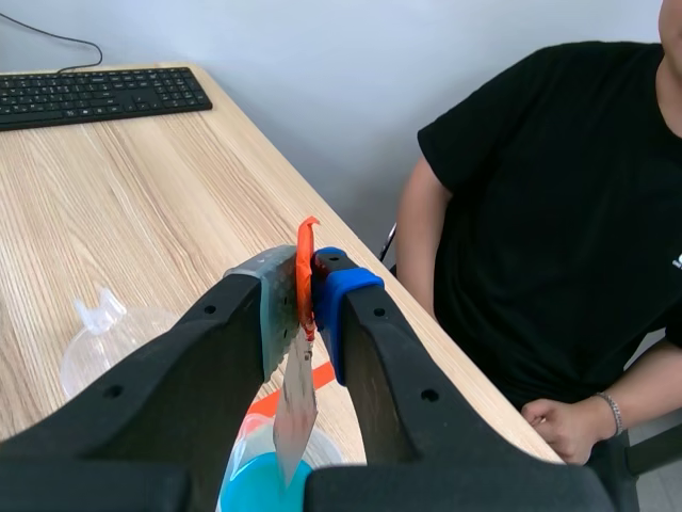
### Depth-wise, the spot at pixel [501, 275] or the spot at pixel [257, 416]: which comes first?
the spot at pixel [257, 416]

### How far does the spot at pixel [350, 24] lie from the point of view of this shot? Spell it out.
seventy-two centimetres

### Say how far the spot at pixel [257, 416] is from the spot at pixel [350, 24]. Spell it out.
sixty-five centimetres

